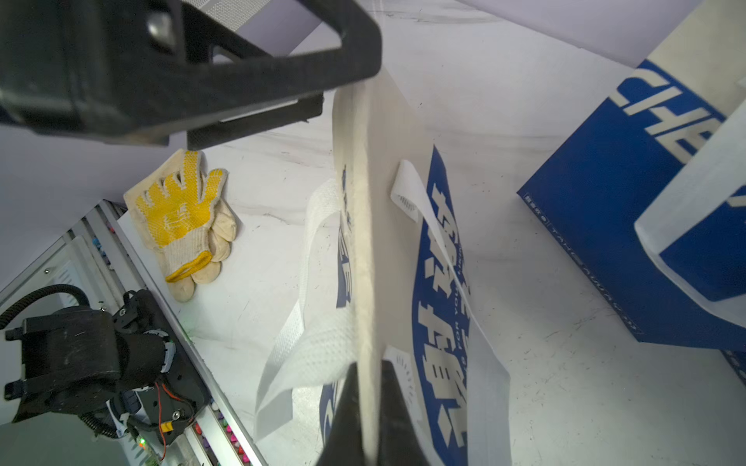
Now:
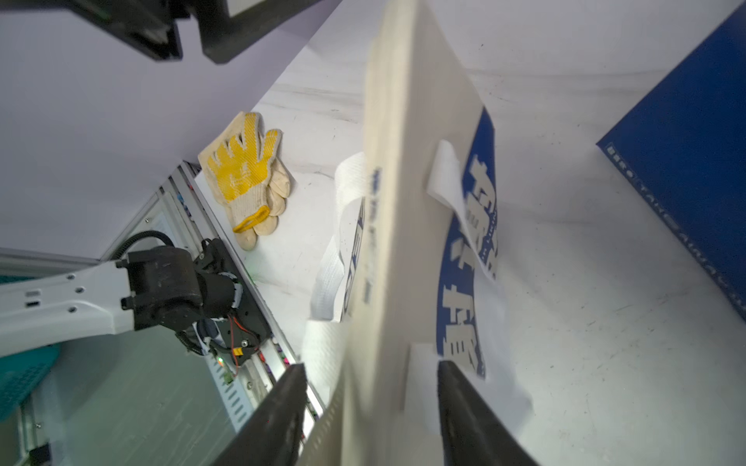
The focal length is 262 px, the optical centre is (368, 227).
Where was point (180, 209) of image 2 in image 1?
[95, 256]
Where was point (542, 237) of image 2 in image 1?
[482, 275]
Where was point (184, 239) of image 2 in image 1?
[99, 292]
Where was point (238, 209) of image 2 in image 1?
[173, 255]
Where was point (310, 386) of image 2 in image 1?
[258, 456]
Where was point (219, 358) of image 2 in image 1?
[141, 439]
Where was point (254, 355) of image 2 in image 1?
[188, 429]
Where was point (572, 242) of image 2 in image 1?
[506, 277]
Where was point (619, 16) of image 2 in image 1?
[524, 91]
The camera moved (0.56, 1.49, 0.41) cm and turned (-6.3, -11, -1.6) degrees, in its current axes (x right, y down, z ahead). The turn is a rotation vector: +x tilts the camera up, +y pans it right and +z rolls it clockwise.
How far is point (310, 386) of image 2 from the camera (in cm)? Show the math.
Match in image 1: (258, 456)
Lens distortion: small, but non-square pixels can throw off triangulation
Depth by eye ≈ 35.2 cm
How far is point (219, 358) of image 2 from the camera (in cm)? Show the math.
Match in image 1: (141, 439)
Lens distortion: small, but non-square pixels can throw off triangulation
Depth by eye ≈ 39.1 cm
